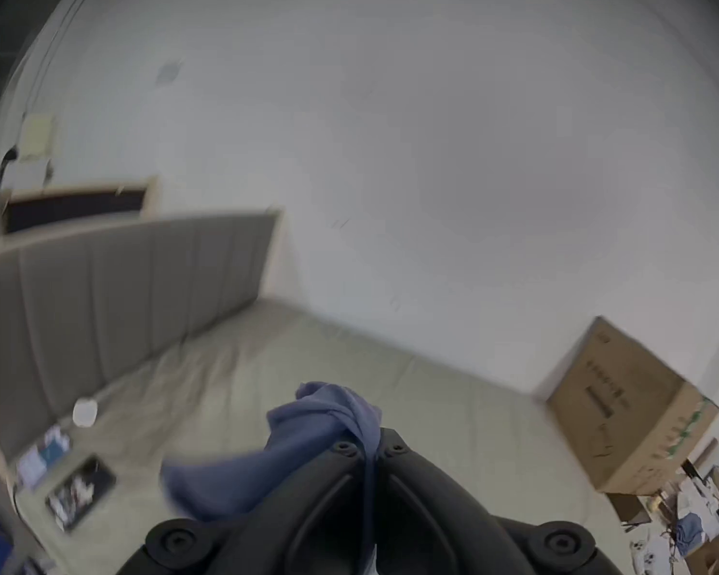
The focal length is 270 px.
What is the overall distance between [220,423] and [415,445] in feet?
1.555

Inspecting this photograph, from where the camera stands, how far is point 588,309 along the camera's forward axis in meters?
0.947

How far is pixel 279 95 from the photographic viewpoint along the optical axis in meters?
1.002

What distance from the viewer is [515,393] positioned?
1045 millimetres

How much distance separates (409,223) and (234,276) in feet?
2.225

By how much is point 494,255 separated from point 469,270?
11.9 centimetres

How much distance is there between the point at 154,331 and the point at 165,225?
0.274m

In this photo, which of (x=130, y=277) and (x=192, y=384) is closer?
(x=130, y=277)

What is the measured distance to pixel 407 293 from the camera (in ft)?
3.644

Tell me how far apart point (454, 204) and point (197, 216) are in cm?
86.9

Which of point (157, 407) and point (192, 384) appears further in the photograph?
point (192, 384)

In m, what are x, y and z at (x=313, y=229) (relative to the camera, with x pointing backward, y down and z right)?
(-1.127, -0.244, -0.194)

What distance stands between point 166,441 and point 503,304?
1.193 meters

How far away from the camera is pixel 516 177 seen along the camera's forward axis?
2.957ft

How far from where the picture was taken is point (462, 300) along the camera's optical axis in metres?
1.068

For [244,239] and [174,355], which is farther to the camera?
[244,239]

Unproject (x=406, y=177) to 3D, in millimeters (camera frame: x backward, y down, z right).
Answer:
(-1000, -429, 177)

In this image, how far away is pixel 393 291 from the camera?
1.121 m

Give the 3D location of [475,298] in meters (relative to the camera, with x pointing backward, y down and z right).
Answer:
(-1.057, 0.040, 0.473)

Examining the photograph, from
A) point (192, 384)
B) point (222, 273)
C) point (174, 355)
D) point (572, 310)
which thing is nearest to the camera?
point (192, 384)

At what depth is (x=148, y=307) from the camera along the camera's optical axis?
541 mm

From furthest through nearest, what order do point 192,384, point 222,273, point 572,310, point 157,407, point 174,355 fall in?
point 572,310 > point 222,273 > point 174,355 > point 192,384 > point 157,407

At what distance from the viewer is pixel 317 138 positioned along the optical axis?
3.367ft
